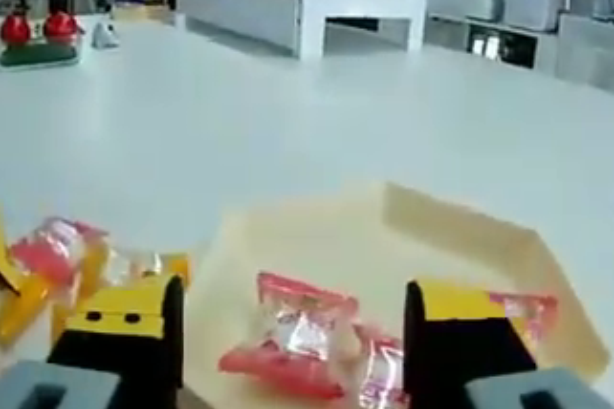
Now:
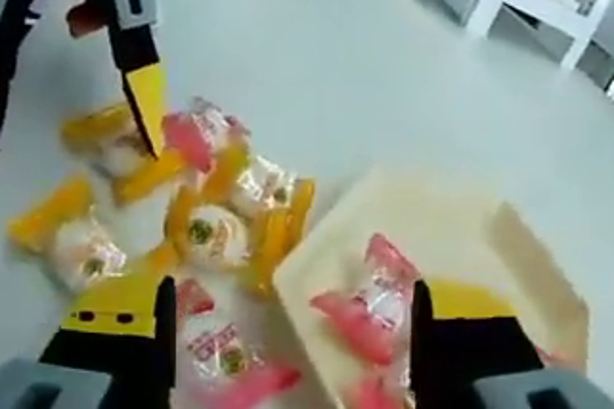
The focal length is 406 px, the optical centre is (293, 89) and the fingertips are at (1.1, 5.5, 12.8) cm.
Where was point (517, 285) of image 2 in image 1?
[442, 251]
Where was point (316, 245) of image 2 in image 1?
[199, 310]
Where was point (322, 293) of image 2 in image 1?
[227, 354]
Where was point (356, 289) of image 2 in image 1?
[262, 335]
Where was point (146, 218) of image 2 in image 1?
[32, 350]
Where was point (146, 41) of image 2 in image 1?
out of view
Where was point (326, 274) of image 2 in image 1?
[223, 333]
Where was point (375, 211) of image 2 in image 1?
[246, 251]
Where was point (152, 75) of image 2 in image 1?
out of view
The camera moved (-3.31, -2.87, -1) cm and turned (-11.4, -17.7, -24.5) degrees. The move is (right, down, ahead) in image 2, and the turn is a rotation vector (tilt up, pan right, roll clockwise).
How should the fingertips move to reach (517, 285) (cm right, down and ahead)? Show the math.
Same point in image 1: (442, 251)
Lens distortion: too large to triangulate
Depth by eye: about 22.9 cm
Right of the camera: about 15.8 cm
Down from the camera: about 13.9 cm
Offset = (right, down, depth) - fingertips = (15.8, 13.9, 22.9) - (1.1, 5.5, 12.8) = (14.7, 8.4, 10.1) cm
Between the fingers? no
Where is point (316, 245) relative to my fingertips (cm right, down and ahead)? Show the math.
Same point in image 1: (199, 310)
Lens distortion: too large to triangulate
Depth by eye: about 18.9 cm
Right of the camera: about 1.2 cm
Down from the camera: about 7.7 cm
Offset = (right, down, depth) - fingertips = (1.2, 7.7, 18.9) - (1.1, 5.5, 12.8) = (0.1, 2.2, 6.1) cm
Between the fingers? no
